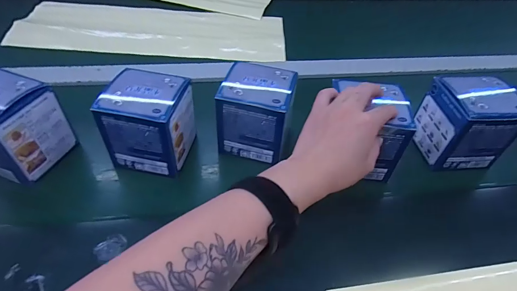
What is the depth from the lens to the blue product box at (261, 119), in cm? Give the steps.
Edges: (262, 65), (244, 158)
Real span across the line of sight ≈ 11.8 cm
Span in pixels = sqrt((262 - 244)^2 + (158 - 65)^2) = 95 px
Focal length ≈ 320 px
Distance from the camera = focal length * real span / span in pixels = 320 * 11.8 / 95 = 39.7 cm
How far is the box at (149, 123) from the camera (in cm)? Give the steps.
Edges: (141, 69), (141, 171)
Real span across the line of sight ≈ 12.0 cm
Span in pixels = 171 - 69 = 102 px
Distance from the camera = focal length * real span / span in pixels = 320 * 12.0 / 102 = 37.6 cm
